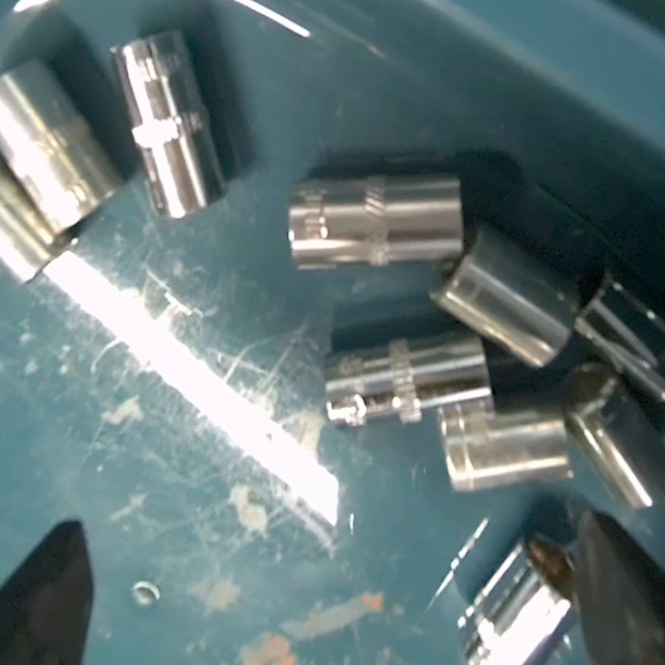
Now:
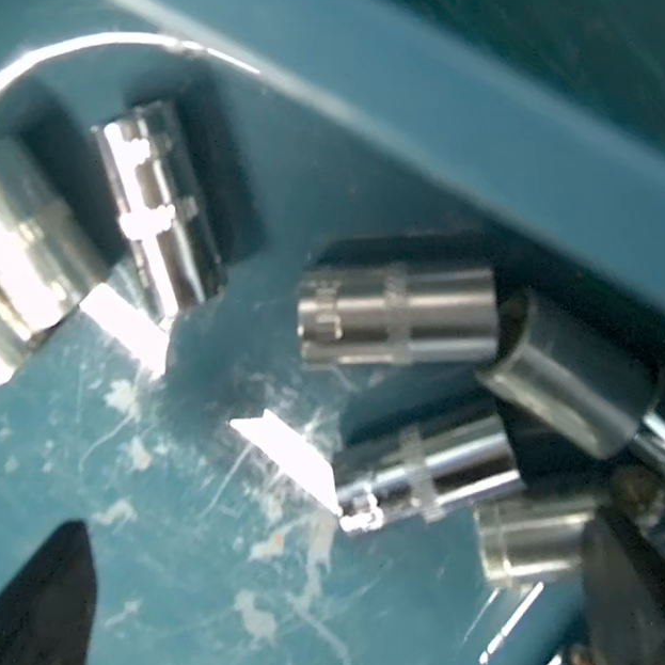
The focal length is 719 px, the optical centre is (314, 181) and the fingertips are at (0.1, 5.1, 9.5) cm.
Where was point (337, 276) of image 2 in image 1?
[324, 186]
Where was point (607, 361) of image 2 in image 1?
[542, 279]
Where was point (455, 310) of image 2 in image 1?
[427, 215]
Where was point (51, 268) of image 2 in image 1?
[72, 174]
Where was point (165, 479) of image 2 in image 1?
[170, 380]
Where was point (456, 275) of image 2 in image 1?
[428, 186]
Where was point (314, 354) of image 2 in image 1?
[303, 254]
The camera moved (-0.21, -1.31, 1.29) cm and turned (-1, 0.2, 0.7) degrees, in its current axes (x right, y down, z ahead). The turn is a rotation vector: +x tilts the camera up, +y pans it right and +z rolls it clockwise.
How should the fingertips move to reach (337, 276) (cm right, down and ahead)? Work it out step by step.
In image 1: (324, 186)
Lens distortion: small
Corrected for the turn = (324, 186) rotated by (1, -0.2, -0.7) degrees = (321, 173)
Parallax in y = 173 - 276 = -103 px
Pixels from centre = 173 - 181 = -8 px
Depth = (focal length · move down - pixels from centre · move ahead) / parallax = (719 · (-1.31) - (-8) · 1.29) / (-103) = (-941.89 - (-10.32)) / (-103) = -931.57 / (-103) = 9.0 cm
Right of the camera = (x - centre x) · depth / focal length = (337 - 314) · 9.0 / 719 = 0.3 cm
Down from the camera = (y - centre y) · depth / focal length = (276 - 181) · 9.0 / 719 = 1.2 cm
From the fingertips = (right, down, depth) - fingertips = (0.3, 1.2, 9.0) - (0.1, 5.1, 9.5) = (0.2, -3.9, -0.5) cm
Would the fingertips close on that exact spot? no
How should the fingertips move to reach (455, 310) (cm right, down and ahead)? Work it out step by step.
In image 1: (427, 215)
Lens distortion: small
Corrected for the turn = (427, 215) rotated by (1, -0.2, -0.7) degrees = (425, 201)
Parallax in y = 201 - 310 = -109 px
Pixels from centre = 201 - 181 = 20 px
Depth = (focal length · move down - pixels from centre · move ahead) / parallax = (719 · (-1.31) - 20 · 1.29) / (-109) = (-941.89 - 25.8) / (-109) = -967.69 / (-109) = 8.9 cm
Right of the camera = (x - centre x) · depth / focal length = (455 - 314) · 8.9 / 719 = 1.7 cm
Down from the camera = (y - centre y) · depth / focal length = (310 - 181) · 8.9 / 719 = 1.6 cm
From the fingertips = (right, down, depth) - fingertips = (1.7, 1.6, 8.9) - (0.1, 5.1, 9.5) = (1.6, -3.5, -0.6) cm
Would the fingertips close on that exact spot? no
